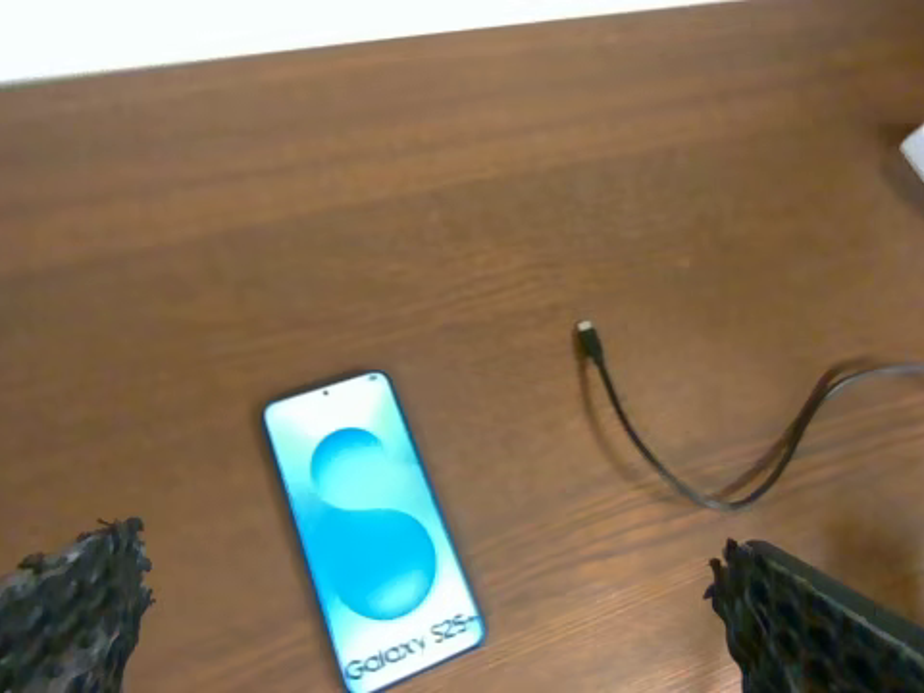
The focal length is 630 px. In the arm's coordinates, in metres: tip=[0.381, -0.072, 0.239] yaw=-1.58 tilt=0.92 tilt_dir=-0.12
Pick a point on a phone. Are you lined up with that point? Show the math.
Phone: pixel (393, 593)
Spot straight below the gripper: (369, 627)
Error right in the image ≈ 0.012 m
Error up in the image ≈ 0.016 m
Image right, in the arm's axes = (cos(yaw), sin(yaw)) = (cos(-1.58), sin(-1.58)) = (-0.009, -1.000)
Image up, in the arm's axes = (-sin(yaw), cos(yaw)) = (1.000, -0.009)
Move = error right × image right + error up × image up = 0.012 × (-0.009, -1.000) + 0.016 × (1.000, -0.009) = (0.016, -0.012) m
New position = tip + move = (0.381, -0.072) + (0.016, -0.012) = (0.397, -0.084) m
Length of the move = √(0.016² + (-0.012)²) = 0.02000 m
Lined up (within 0.02 m)? 0.02000 ≥ 0.02, so no
